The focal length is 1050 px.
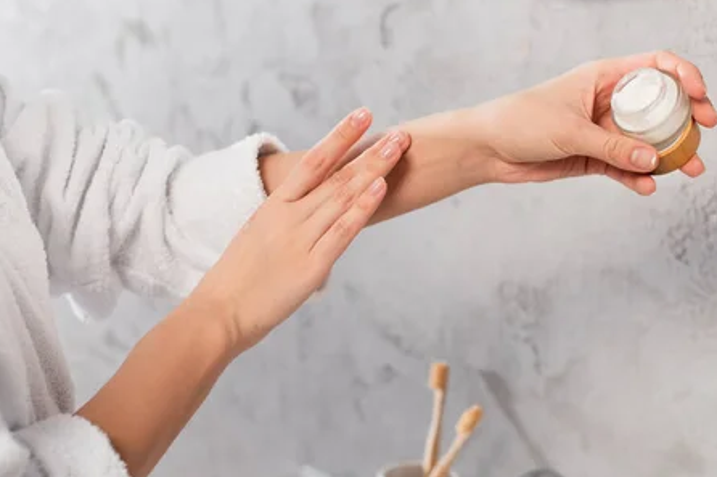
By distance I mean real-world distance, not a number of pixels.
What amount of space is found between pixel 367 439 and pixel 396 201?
1.29ft

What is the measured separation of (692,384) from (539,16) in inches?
13.7

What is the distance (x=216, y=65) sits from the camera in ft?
4.08

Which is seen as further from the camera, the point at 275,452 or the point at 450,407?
the point at 275,452

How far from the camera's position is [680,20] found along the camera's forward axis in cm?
84

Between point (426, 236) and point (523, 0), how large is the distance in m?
0.27

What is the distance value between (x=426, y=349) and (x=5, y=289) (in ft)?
1.54

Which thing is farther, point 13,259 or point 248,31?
point 248,31

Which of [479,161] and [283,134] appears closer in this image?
[479,161]

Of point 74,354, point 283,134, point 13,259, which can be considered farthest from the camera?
point 74,354

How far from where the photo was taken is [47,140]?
3.03ft

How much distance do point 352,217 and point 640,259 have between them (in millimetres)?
265

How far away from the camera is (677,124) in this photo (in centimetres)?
68

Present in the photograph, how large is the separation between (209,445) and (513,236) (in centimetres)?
62

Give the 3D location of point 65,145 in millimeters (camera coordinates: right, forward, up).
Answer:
(-257, 923, 82)

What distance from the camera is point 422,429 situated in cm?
111

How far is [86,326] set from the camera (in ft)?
5.08

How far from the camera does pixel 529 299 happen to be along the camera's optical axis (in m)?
0.99

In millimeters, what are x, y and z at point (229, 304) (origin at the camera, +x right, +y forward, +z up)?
(-98, 792, -50)

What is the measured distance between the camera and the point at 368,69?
1.08m

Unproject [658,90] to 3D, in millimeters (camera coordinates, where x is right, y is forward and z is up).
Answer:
(196, 680, 97)

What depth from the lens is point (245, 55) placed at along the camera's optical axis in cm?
120

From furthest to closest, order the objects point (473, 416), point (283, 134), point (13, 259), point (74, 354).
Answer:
1. point (74, 354)
2. point (283, 134)
3. point (473, 416)
4. point (13, 259)
